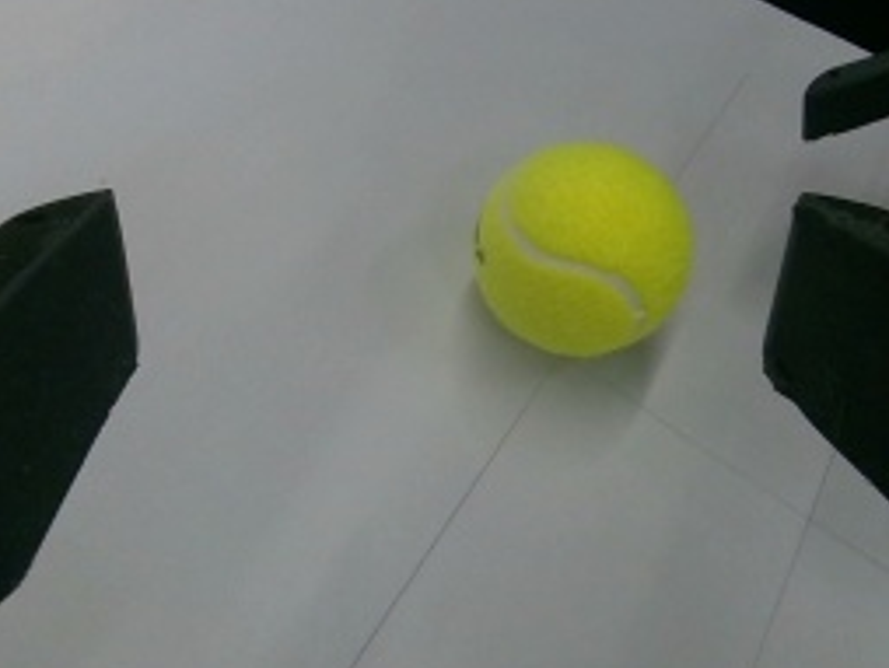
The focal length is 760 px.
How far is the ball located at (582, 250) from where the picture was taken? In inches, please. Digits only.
8.3
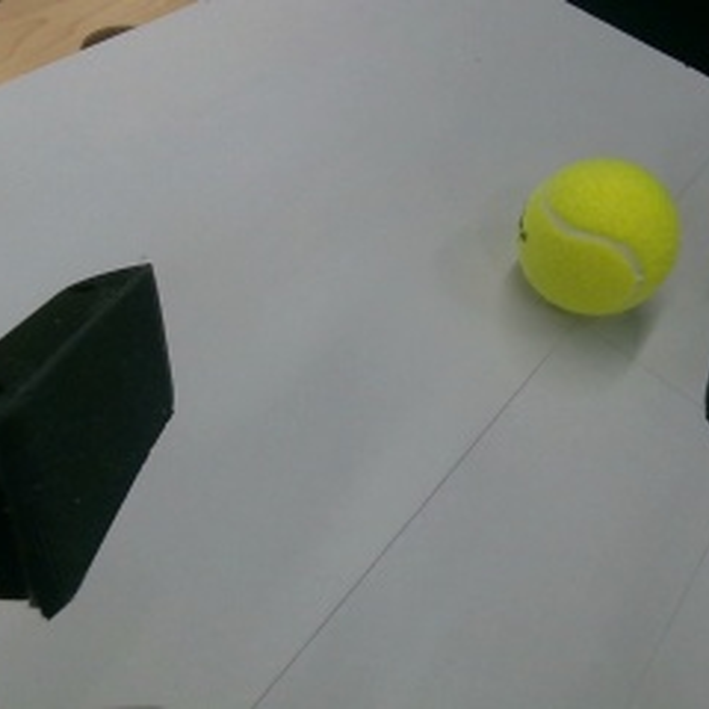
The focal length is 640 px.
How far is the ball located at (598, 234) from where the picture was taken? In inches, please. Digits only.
9.8
